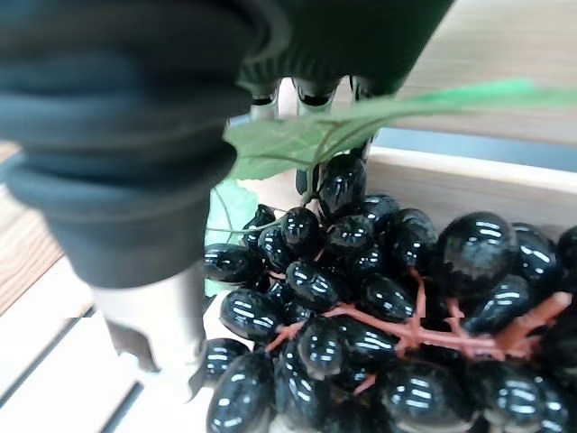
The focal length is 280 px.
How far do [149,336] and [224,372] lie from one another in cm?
4.5

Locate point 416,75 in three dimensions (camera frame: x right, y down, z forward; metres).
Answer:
(0.077, -0.083, 0.154)

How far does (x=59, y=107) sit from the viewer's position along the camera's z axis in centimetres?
4.0

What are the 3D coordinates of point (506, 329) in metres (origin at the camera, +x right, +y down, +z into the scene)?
(0.077, 0.033, 0.095)

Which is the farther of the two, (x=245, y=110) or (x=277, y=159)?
(x=277, y=159)

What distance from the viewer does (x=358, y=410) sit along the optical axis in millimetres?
95

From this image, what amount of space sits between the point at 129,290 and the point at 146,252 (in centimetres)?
1.2

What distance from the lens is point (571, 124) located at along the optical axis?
0.123 m

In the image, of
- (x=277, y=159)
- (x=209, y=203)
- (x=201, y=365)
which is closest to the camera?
(x=209, y=203)

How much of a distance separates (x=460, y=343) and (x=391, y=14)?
97 millimetres

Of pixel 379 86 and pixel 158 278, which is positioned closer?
pixel 158 278

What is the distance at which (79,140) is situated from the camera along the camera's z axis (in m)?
0.043

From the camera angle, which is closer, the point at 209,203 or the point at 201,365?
the point at 209,203

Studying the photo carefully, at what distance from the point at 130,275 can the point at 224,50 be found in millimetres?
48

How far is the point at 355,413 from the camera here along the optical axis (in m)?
0.095

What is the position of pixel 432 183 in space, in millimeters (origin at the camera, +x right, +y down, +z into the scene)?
(78, -23, 141)

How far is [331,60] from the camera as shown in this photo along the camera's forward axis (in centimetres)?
7.0

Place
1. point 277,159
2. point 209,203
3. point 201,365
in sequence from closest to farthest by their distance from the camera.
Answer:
point 209,203, point 201,365, point 277,159

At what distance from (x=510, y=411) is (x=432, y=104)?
0.320ft

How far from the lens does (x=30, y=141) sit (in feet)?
0.142

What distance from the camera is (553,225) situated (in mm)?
129

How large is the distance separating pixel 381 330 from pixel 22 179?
0.101 metres

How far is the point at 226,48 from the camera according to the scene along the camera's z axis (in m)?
0.047
